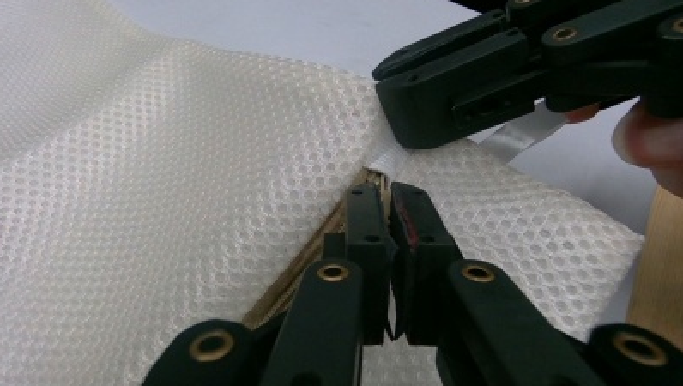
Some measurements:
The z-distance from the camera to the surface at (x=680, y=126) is 10 centimeters.
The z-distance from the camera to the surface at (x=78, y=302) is 12 centimeters.
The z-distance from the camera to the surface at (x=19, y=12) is 24 centimeters.
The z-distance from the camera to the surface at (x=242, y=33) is 26 centimeters.
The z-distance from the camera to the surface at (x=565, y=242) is 11 centimeters.
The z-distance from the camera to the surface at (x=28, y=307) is 11 centimeters.
